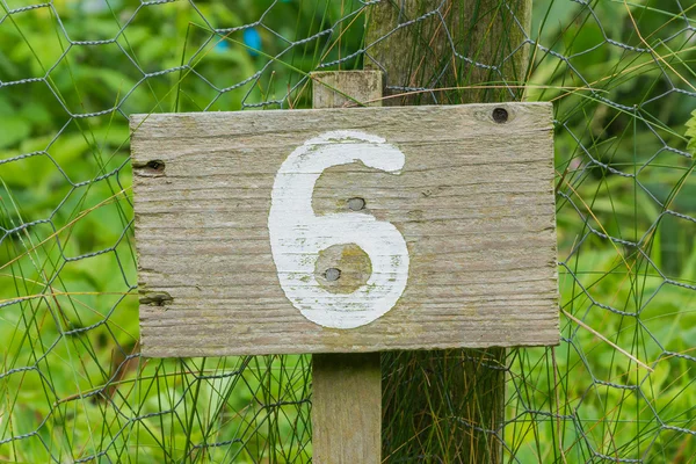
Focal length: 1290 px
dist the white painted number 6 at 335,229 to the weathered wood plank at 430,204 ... 0.063 m
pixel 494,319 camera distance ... 0.824 m
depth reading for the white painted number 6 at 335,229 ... 0.821 m
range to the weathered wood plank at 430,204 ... 0.822 m
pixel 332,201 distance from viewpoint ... 0.822 m
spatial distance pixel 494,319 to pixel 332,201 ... 0.129 m
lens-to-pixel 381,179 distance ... 0.821 m
